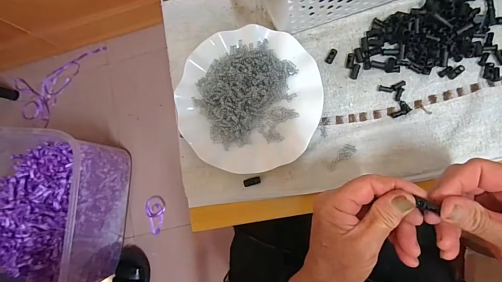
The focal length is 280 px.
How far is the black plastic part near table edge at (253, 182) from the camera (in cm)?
35.2
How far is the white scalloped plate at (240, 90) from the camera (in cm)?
35.5
